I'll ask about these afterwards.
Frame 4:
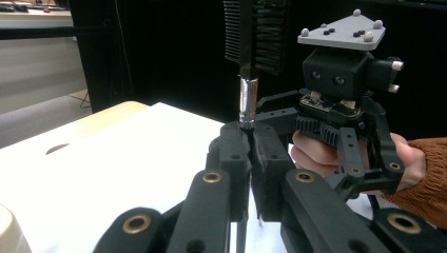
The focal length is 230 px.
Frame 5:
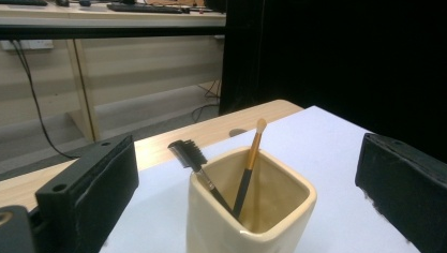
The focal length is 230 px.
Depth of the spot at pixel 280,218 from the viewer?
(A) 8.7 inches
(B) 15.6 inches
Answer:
(A)
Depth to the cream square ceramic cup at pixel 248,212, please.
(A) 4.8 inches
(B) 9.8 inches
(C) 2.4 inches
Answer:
(B)
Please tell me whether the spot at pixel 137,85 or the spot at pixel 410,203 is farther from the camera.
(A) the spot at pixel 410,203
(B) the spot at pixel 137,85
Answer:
(B)
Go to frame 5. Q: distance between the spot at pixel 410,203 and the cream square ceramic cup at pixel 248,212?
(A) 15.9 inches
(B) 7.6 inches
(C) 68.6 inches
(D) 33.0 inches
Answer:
(B)
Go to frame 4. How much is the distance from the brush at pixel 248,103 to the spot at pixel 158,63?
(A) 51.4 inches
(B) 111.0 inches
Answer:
(A)
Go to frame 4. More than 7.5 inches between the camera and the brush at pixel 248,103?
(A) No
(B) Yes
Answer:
(A)
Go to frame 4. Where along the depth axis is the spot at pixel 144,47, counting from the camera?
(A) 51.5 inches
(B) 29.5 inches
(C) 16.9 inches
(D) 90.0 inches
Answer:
(A)
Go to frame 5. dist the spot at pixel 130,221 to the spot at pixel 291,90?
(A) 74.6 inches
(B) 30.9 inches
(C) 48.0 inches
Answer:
(C)
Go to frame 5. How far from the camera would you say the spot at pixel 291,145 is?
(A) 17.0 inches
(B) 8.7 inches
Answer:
(A)
